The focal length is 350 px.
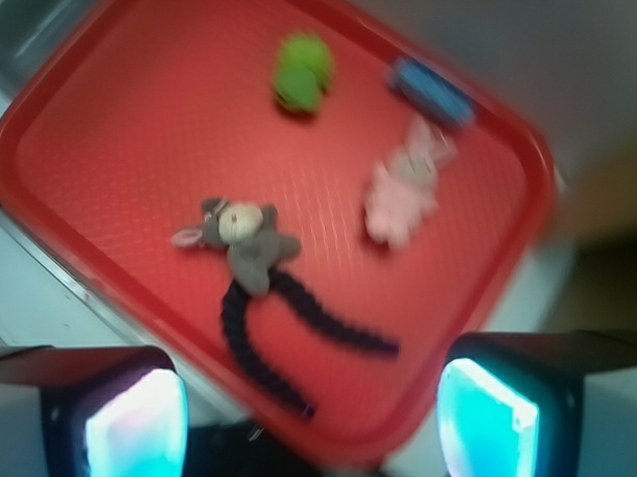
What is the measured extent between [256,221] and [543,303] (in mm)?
251

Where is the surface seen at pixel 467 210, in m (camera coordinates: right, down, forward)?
(0.128, -0.024, 0.301)

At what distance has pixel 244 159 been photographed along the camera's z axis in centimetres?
28.9

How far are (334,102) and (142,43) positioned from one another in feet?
0.600

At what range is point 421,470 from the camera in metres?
0.262

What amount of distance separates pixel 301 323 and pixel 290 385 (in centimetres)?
4.8

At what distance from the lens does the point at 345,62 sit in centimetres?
31.2

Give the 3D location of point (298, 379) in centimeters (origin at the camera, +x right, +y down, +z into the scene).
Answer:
(-1.5, 10.9, 26.4)

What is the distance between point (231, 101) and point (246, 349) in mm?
208

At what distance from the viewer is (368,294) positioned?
0.281 metres

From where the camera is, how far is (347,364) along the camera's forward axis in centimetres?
27.0

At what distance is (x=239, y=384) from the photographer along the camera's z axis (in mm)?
249

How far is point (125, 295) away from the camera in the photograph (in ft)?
0.821

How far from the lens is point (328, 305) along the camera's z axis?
0.904 feet

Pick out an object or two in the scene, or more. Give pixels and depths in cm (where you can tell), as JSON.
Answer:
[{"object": "rope", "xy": [313, 311]}, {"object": "gray animal", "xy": [243, 237], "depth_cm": 24.0}]
